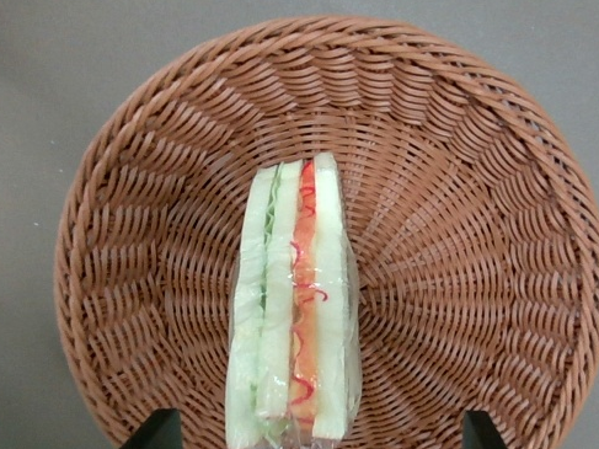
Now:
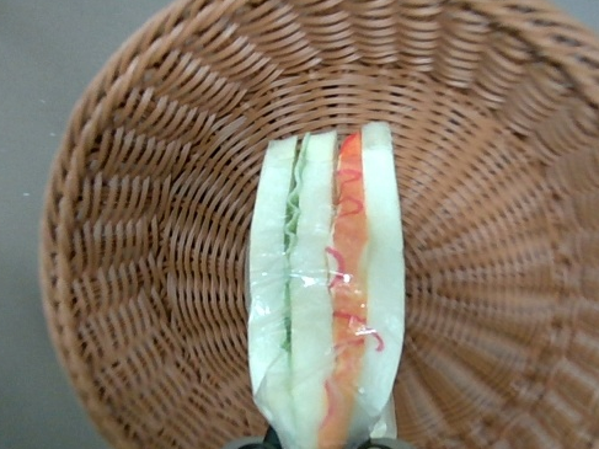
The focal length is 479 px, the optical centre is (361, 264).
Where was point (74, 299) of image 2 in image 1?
[84, 315]
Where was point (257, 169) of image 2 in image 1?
[244, 197]
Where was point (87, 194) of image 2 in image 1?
[97, 223]
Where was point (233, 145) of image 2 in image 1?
[222, 177]
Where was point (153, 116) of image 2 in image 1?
[153, 154]
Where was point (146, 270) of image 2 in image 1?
[146, 288]
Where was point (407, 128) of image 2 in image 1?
[372, 160]
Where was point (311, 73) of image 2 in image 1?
[289, 114]
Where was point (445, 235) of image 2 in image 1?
[407, 250]
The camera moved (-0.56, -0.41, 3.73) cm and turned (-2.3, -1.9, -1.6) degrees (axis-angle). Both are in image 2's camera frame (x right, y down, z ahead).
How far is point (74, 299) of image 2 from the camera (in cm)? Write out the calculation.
Same point in image 1: (84, 315)
Lens distortion: small
With the camera's turn undone = (84, 315) rotated by (2.3, 1.9, 1.6) degrees = (105, 288)
Disparity in x = 105 - 74 = 31 px
Pixels from centre = 105 - 361 = -256 px
Depth = (focal length * move right - pixels from centre * move ahead) / disparity = (479 * (-0.56) - (-256) * 3.73) / 31 = (-268.24 - (-954.88)) / 31 = 686.64 / 31 = 22.1 cm
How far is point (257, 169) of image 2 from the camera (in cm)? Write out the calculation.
Same point in image 1: (244, 197)
Lens distortion: small
With the camera's turn undone = (244, 197) rotated by (2.3, 1.9, 1.6) degrees = (262, 175)
Disparity in y = 175 - 169 = 6 px, too small to triangulate
Estimated depth: about 24.2 cm
